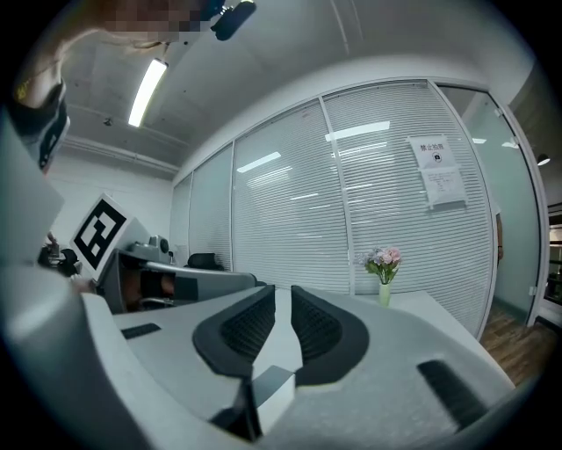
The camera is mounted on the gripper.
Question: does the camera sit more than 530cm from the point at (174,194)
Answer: No.

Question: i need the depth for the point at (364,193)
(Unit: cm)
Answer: 75.7cm.

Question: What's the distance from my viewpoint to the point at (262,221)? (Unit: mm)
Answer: 1122mm.

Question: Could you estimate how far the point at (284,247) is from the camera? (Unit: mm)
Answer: 1003mm.

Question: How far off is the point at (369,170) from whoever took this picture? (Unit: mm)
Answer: 748mm.

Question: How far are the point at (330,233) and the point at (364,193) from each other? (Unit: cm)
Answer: 33.8cm.

